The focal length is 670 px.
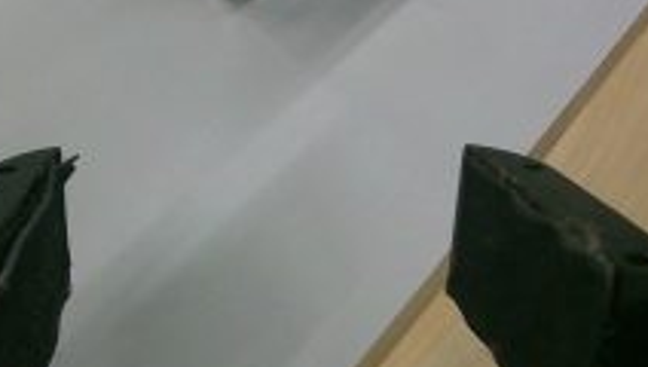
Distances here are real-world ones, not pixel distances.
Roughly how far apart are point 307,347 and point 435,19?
0.297ft

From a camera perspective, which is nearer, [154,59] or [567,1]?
[154,59]

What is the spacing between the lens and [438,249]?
5.77 inches

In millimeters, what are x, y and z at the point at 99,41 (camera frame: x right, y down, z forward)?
(-51, -32, 144)

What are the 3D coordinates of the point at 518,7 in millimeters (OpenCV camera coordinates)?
(50, -47, 183)

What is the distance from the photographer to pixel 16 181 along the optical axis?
0.075 m

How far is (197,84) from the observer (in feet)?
0.479

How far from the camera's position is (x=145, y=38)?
0.483ft

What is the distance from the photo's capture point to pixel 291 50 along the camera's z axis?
0.157 m

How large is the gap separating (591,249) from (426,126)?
3.61 inches

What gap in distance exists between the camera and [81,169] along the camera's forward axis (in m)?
0.130

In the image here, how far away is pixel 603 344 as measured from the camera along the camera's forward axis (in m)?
0.068

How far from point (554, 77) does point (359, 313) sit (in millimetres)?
83

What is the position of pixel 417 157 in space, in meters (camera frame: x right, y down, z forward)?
(0.020, -0.006, 0.155)

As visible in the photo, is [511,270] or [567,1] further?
[567,1]

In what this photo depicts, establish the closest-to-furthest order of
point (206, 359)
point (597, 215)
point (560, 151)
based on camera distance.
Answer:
point (597, 215)
point (206, 359)
point (560, 151)

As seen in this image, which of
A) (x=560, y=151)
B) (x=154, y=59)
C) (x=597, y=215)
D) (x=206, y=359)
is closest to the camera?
(x=597, y=215)

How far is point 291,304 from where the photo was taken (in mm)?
132

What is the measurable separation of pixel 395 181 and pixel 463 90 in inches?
1.29

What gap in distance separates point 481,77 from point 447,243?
4.6 cm

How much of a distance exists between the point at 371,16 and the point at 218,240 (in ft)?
0.235

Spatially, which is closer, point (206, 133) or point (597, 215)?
point (597, 215)

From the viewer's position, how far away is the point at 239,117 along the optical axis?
146 millimetres
